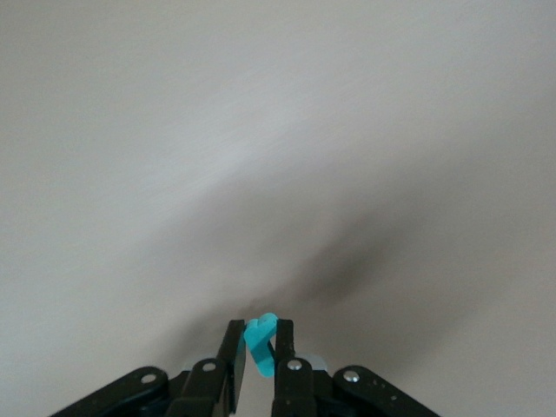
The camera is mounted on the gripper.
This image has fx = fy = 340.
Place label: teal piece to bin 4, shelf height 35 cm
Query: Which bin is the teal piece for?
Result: Bin 4
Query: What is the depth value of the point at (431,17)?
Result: 182 mm
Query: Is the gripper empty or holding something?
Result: Holding something
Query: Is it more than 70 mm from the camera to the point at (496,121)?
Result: Yes
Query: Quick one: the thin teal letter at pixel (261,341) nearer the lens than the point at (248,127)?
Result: Yes
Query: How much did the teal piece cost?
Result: I can't tell its price from the photo.
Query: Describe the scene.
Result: Two black gripper fingers with visible screws hold a small teal piece at the bottom of the view. Behind them is a plain, pale greyish surface with a soft, blurry shadow across it.
